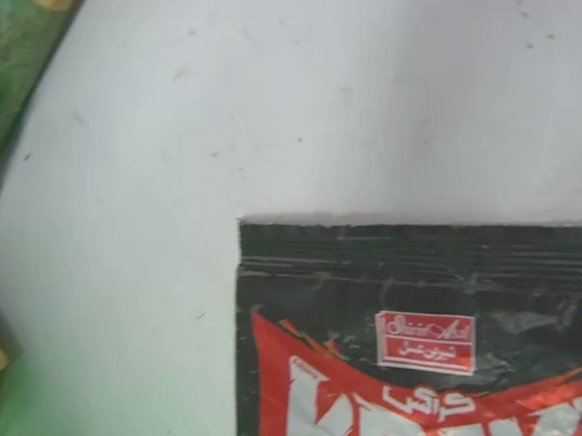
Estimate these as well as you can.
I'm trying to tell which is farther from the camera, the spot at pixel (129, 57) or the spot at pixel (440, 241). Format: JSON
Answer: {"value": "spot at pixel (129, 57)"}
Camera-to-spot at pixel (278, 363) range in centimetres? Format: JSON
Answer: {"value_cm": 16.2}
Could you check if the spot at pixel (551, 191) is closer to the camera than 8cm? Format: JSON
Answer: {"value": false}
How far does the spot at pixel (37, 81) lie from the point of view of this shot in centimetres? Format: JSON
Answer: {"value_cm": 24.9}
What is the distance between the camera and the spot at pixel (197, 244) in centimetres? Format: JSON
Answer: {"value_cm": 18.9}
